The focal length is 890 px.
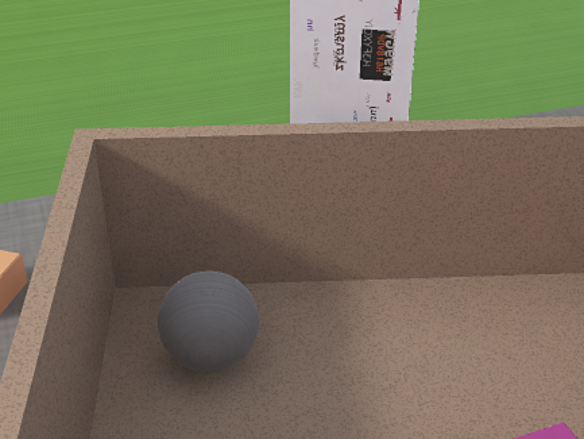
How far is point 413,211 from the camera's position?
23.04 inches

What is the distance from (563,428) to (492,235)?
0.188m

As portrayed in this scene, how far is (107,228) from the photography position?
58.0 cm

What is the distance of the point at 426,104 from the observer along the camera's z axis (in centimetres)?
111.8

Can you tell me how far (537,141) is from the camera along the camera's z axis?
0.560m

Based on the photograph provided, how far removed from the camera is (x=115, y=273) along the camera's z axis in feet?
1.972

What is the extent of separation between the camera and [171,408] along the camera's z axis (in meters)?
0.517

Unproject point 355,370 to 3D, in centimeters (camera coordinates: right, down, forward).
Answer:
(3.9, 9.3, 54.3)

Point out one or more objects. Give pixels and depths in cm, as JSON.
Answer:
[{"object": "ball", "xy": [208, 322], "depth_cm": 50.4}]

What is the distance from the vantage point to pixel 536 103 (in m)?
1.174

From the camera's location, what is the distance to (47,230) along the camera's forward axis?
462 mm

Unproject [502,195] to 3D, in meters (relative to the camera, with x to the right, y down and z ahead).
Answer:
(0.138, -0.016, 0.582)
